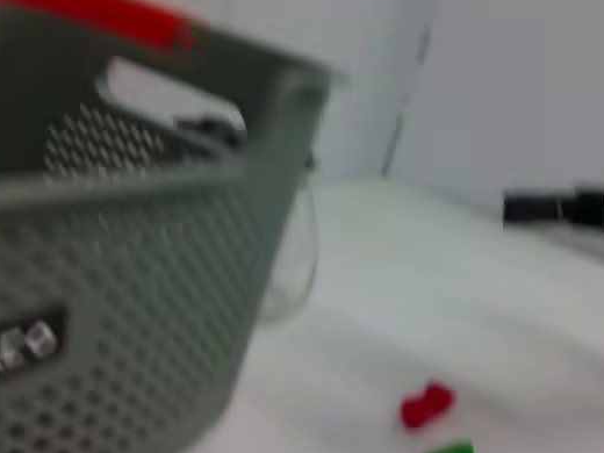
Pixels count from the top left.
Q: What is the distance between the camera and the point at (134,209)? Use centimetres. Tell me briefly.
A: 23.4cm, roughly.
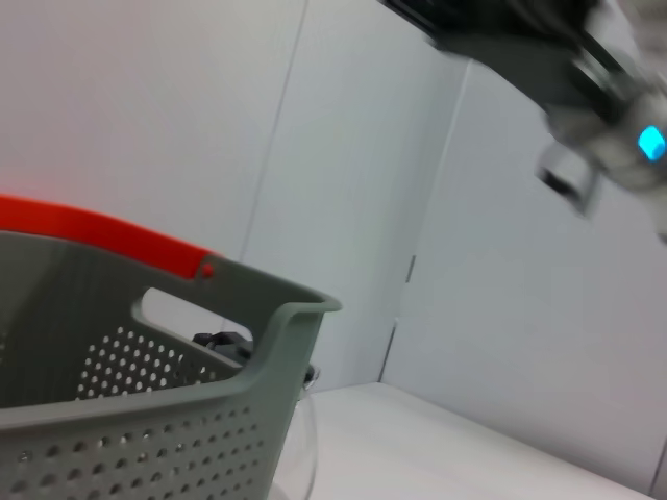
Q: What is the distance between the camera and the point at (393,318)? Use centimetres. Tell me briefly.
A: 98.9cm, roughly.
